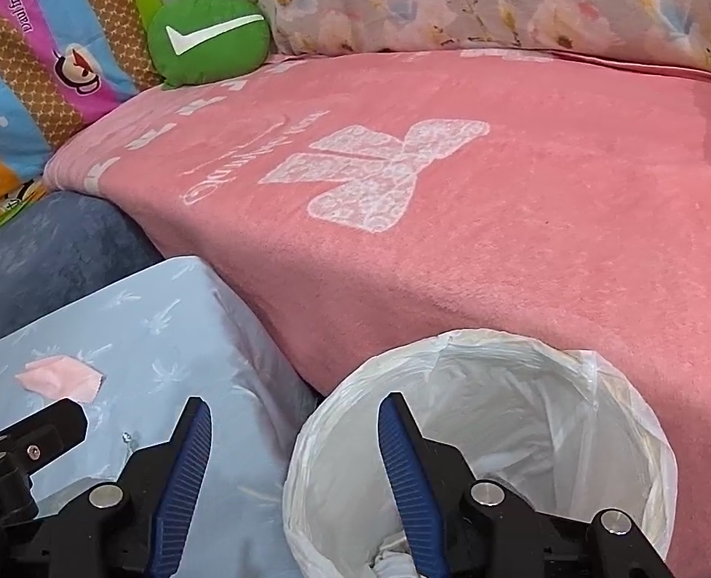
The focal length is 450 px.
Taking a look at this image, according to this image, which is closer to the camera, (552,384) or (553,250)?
(552,384)

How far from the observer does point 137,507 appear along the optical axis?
7.2 centimetres

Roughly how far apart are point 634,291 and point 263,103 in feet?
2.421

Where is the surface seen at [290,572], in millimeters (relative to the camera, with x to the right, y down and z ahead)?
(-36, 177, 240)

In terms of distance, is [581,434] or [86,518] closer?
[86,518]

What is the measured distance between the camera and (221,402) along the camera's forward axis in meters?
0.359

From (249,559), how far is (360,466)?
129 millimetres

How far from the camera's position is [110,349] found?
0.433 meters

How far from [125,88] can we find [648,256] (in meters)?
1.268

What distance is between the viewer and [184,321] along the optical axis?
17.65 inches

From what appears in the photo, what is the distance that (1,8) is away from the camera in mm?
654

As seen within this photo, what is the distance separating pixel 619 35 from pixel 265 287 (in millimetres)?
773

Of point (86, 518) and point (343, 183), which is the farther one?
point (343, 183)

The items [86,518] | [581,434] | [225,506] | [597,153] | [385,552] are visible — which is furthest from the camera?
[597,153]

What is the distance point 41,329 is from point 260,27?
1.017 m

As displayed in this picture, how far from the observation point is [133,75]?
1070 millimetres

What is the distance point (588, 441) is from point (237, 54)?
120.6 cm

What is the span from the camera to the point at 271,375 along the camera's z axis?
52.1cm

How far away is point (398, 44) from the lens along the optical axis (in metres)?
0.958

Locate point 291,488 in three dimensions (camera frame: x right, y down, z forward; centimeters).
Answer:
(-3.8, 12.6, 26.4)

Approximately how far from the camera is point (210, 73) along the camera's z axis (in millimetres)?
1102

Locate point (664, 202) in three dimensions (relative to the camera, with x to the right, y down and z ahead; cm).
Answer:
(31.9, -8.8, 37.5)

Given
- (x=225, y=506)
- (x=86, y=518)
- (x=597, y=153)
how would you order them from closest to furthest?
(x=86, y=518) < (x=225, y=506) < (x=597, y=153)
